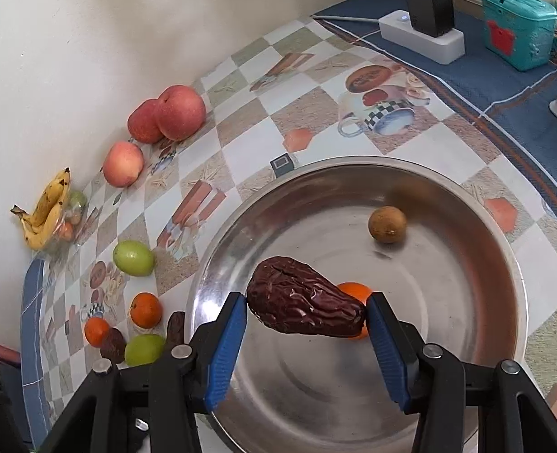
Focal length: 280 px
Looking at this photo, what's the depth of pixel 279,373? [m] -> roughly 0.187 metres
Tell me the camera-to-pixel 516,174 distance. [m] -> roughly 0.155 metres
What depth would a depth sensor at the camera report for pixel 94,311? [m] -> roughly 0.326 metres
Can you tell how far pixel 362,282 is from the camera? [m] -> roughly 0.189 metres
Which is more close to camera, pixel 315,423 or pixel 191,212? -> pixel 315,423
